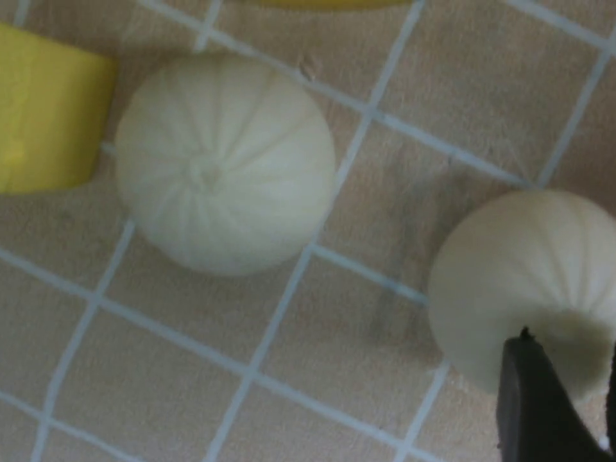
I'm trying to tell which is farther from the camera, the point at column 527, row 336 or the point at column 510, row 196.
the point at column 510, row 196
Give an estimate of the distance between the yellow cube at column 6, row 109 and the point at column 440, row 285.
about 11.3 cm
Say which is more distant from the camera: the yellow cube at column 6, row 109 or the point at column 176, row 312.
the point at column 176, row 312
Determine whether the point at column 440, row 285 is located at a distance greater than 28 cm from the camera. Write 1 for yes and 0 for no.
0
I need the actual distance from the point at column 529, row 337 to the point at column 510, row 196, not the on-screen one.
about 3.9 cm
